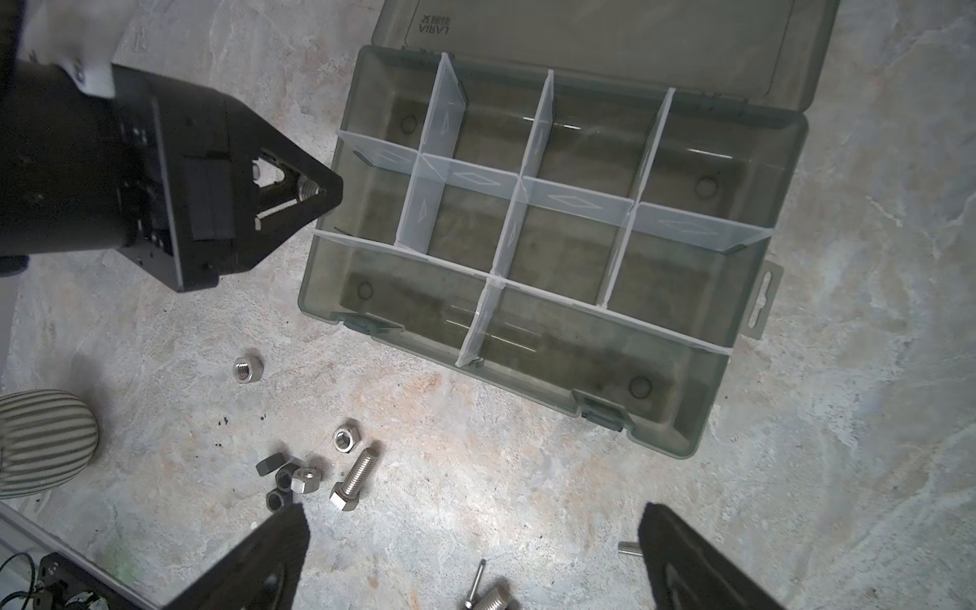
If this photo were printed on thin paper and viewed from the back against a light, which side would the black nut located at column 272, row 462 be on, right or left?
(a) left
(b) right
(b)
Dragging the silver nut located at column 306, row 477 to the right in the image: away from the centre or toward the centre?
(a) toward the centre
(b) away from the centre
(a)
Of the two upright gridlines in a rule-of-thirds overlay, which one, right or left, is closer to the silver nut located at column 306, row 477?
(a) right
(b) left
(b)
